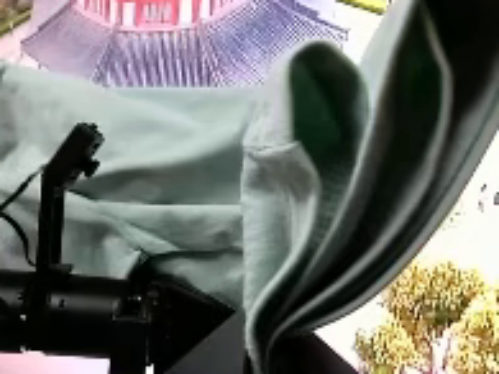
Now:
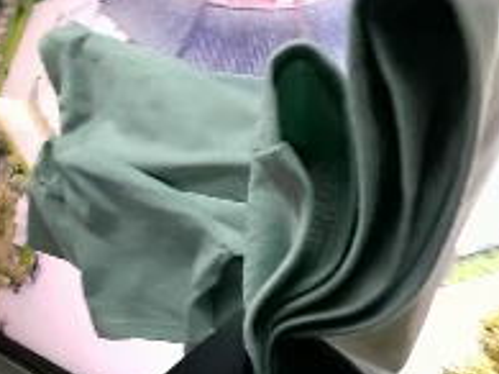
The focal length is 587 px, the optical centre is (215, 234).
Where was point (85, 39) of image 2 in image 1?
[4, 71]
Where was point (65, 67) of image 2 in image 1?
out of view
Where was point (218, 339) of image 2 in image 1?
on the gripper
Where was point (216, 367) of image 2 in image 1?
on the gripper
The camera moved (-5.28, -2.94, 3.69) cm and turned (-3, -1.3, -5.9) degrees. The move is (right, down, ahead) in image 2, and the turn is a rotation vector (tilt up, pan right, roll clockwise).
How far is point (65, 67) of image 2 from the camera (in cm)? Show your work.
Match in image 1: out of view, so can't triangulate
Depth by eye: about 47.4 cm
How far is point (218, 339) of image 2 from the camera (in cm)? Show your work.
Match in image 1: it moves with the camera, so can't triangulate
Depth by eye: about 13.9 cm
